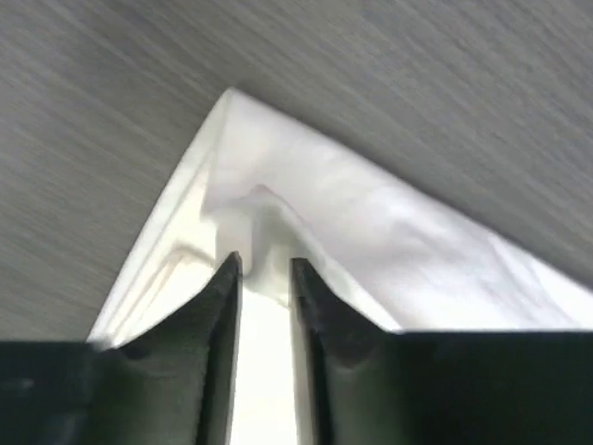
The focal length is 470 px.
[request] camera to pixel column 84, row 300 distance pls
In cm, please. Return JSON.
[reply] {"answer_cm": 24.9}
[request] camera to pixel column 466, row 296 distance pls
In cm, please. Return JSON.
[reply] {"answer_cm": 26.1}
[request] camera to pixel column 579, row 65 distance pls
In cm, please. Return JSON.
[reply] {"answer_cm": 25.3}
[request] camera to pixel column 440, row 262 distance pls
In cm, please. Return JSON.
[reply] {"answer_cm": 25.5}
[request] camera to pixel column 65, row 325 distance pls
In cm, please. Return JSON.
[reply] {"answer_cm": 25.1}
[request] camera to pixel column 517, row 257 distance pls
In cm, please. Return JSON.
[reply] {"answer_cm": 27.5}
